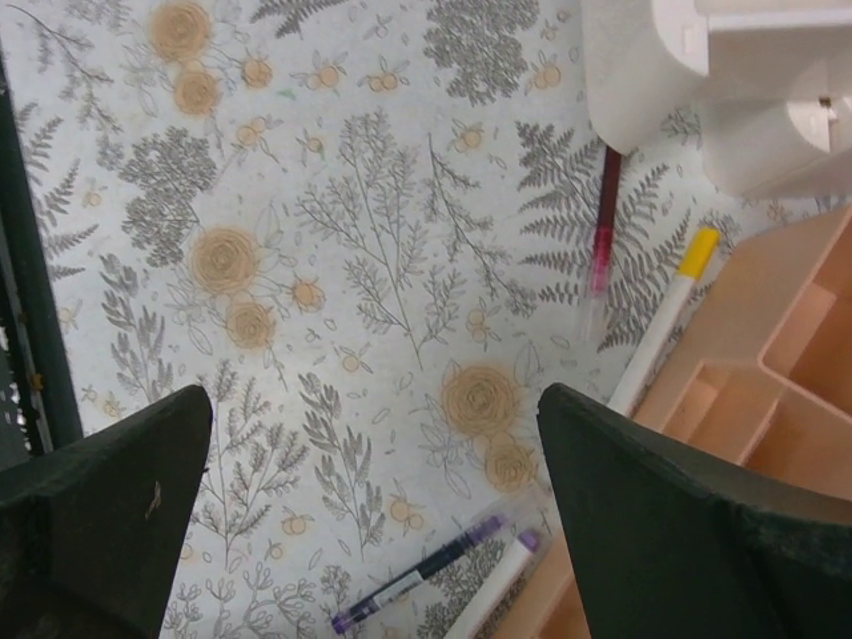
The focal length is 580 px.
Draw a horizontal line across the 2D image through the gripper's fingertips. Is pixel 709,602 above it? no
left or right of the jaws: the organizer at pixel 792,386 right
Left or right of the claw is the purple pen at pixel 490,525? right
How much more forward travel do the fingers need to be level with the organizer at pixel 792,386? ~5.1 centimetres
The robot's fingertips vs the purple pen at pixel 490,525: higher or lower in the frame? higher
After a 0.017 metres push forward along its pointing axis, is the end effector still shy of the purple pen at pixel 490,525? yes
